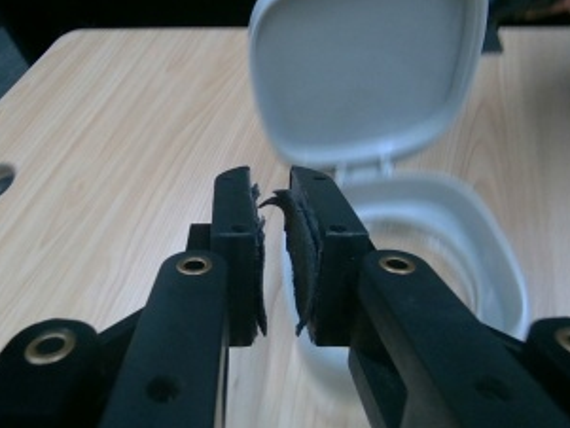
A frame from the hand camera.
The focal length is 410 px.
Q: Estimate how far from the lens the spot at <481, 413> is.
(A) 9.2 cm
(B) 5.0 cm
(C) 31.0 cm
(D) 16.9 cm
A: (B) 5.0 cm
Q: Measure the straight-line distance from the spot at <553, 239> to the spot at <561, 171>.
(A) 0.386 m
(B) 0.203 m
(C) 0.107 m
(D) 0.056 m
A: (D) 0.056 m
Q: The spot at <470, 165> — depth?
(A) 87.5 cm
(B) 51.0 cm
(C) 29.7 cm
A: (C) 29.7 cm
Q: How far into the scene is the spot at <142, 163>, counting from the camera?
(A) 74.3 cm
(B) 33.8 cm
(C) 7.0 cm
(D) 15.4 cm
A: (B) 33.8 cm
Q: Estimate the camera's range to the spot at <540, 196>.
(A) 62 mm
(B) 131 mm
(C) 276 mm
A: (C) 276 mm
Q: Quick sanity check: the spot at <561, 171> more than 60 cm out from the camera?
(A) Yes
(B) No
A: (B) No
